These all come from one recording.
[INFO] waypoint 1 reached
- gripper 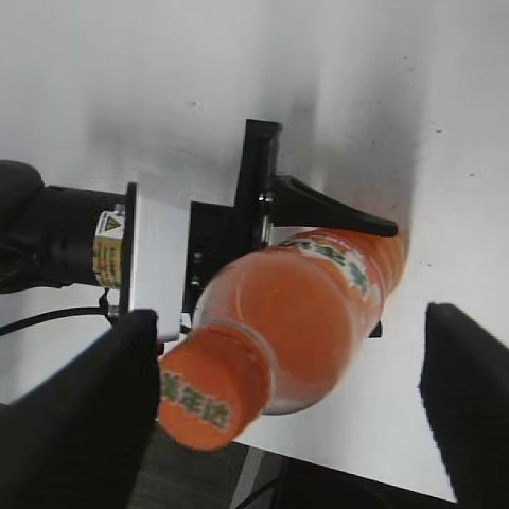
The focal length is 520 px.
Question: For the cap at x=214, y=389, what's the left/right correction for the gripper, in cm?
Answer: It comes to 2.0 centimeters left.

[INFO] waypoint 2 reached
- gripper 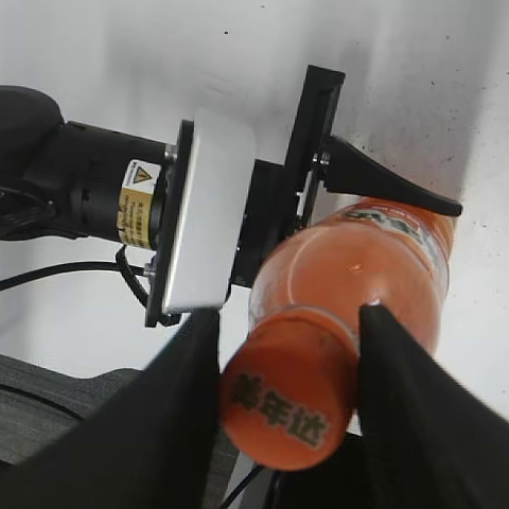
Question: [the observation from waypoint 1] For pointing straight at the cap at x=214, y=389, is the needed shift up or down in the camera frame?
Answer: Down, in the image.

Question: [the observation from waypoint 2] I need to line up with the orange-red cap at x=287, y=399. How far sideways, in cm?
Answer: Maybe 0.1 centimeters left.

